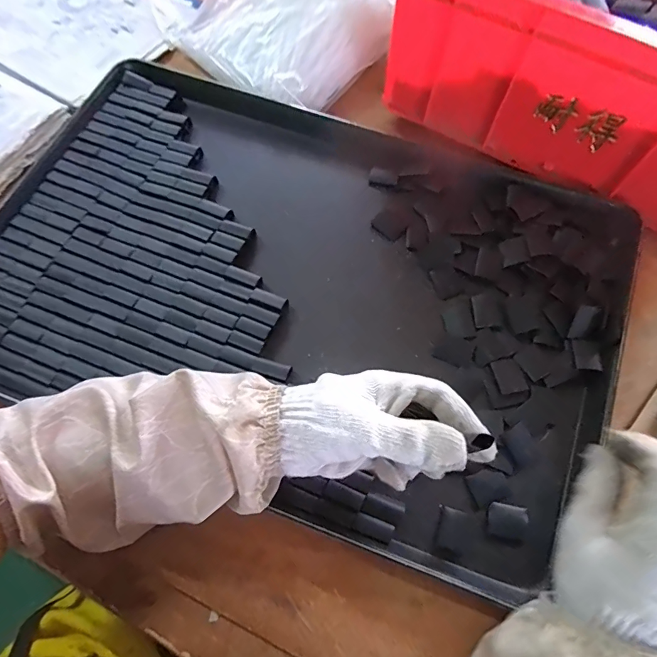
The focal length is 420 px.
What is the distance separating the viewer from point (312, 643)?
0.29m

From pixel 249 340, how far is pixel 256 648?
0.25 meters

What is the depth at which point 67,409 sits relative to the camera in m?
0.29

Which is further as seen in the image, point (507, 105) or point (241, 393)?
point (507, 105)

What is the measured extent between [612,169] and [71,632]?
0.70 metres

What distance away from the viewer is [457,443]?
230 mm

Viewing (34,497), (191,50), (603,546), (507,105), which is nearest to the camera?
(603,546)

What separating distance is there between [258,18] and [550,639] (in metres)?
0.64

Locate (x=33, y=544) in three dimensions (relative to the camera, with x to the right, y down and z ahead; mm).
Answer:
(-206, 153, 282)

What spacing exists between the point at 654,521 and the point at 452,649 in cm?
17.3

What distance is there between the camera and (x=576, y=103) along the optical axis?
40.4 centimetres

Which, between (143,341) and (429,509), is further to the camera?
(143,341)

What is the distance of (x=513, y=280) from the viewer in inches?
16.19

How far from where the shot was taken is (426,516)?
1.059 feet

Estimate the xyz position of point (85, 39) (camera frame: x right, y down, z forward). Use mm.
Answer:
(-299, -348, 575)

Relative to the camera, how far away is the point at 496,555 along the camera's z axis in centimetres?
31.1

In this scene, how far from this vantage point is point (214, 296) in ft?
1.32

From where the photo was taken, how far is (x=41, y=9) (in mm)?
596

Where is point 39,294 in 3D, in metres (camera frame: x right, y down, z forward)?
(-0.269, -0.027, 0.405)

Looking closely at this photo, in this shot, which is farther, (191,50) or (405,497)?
(191,50)

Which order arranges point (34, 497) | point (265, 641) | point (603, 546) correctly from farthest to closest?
1. point (265, 641)
2. point (34, 497)
3. point (603, 546)

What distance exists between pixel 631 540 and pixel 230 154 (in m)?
0.49

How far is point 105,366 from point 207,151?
0.858ft
